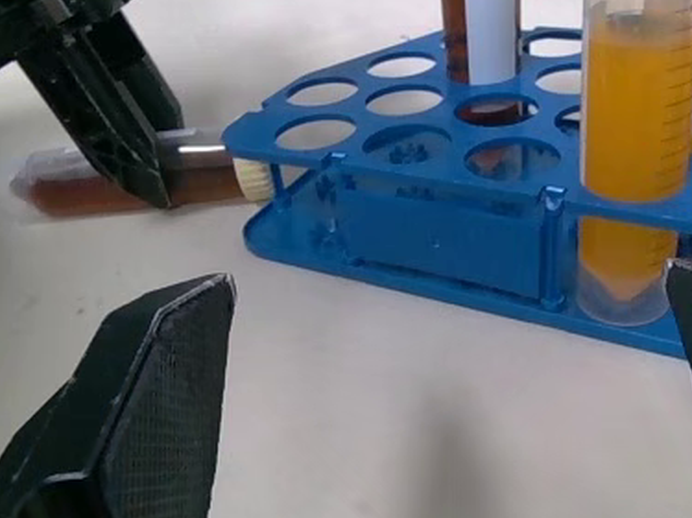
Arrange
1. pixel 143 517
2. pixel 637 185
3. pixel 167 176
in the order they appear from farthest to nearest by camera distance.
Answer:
1. pixel 167 176
2. pixel 637 185
3. pixel 143 517

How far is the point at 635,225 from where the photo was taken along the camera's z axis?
18.4 centimetres

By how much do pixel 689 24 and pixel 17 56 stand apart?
0.220 metres

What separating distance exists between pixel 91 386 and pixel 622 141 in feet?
0.483

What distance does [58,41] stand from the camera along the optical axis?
262 millimetres

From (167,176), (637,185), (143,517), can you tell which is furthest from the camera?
(167,176)

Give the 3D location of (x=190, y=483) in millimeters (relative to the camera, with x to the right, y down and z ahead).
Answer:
(-17, 25, 79)

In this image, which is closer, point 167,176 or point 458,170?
point 458,170

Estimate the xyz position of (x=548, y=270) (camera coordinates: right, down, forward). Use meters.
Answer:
(0.057, 0.003, 0.202)

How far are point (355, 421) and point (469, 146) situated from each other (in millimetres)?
91

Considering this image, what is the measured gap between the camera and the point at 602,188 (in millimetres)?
186

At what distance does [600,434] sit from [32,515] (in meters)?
0.149

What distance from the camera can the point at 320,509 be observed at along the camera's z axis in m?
0.171

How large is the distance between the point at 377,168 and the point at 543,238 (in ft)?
0.173

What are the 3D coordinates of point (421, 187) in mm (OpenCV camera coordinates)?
(22, -21, 210)

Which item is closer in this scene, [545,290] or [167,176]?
[545,290]

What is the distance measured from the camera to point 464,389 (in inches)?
7.77

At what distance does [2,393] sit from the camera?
22.8 centimetres

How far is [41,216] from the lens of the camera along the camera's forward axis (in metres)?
0.317

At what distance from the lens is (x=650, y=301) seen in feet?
0.640

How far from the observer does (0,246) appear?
0.993ft

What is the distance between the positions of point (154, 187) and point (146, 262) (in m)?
0.033
